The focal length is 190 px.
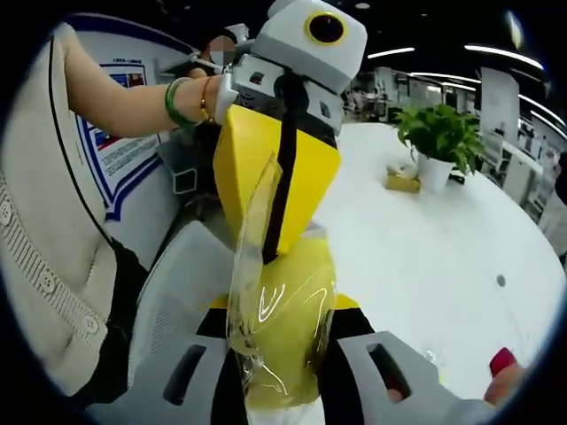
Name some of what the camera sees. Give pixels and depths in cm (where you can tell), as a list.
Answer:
- white table [425, 239]: 37.2 cm
- potted plant [440, 141]
- yellow silicone block [288, 309]
- small yellow box [402, 181]: 53.1 cm

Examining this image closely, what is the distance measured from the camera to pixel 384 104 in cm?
387.4

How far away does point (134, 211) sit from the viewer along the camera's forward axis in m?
1.27

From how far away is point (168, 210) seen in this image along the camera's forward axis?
5.840 ft

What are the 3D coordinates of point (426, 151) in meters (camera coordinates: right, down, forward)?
(0.468, -0.191, 0.467)

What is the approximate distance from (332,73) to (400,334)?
36.8 centimetres

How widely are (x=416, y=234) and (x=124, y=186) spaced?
189.4cm

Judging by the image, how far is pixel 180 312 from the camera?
0.753 ft

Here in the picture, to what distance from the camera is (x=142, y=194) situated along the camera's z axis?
1382 millimetres

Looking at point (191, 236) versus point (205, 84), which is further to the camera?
point (191, 236)

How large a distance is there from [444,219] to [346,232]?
32.6cm

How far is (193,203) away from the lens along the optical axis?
2.06m

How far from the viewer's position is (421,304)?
0.823ft

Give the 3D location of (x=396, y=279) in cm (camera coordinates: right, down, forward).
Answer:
(22.6, 14.2, 31.3)

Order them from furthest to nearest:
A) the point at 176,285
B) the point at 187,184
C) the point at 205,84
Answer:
the point at 187,184
the point at 176,285
the point at 205,84

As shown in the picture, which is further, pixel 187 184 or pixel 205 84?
pixel 187 184

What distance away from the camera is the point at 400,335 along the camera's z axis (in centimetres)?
21.9

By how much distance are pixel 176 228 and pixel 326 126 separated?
2.12 m
